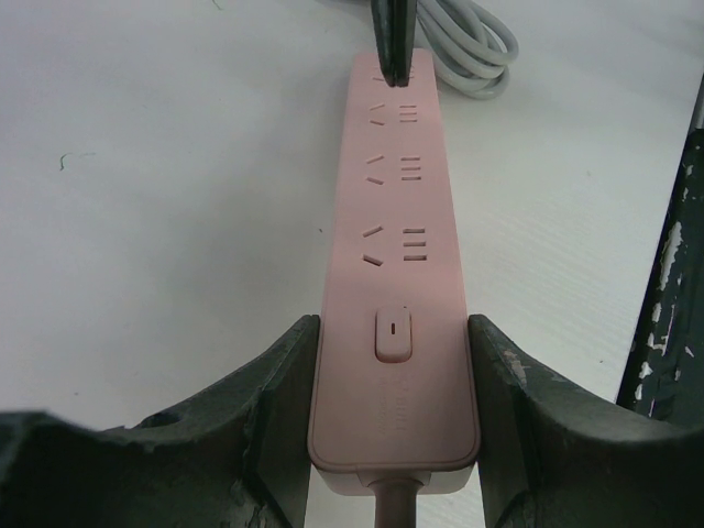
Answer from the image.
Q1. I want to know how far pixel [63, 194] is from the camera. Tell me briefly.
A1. Maybe 25.3 centimeters.

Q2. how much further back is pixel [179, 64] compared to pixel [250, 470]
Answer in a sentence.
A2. Pixel [179, 64] is 21.2 centimeters farther back.

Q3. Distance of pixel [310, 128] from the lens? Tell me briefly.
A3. Roughly 27.3 centimeters from the viewpoint.

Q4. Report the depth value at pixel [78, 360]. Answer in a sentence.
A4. That's 22.3 centimeters.

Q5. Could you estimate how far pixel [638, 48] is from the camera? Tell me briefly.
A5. 31.0 centimeters, roughly.

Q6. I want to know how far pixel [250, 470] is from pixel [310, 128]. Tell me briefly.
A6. Somewhere around 22.7 centimeters.

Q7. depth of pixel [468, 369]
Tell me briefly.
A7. Depth: 12.4 centimeters.

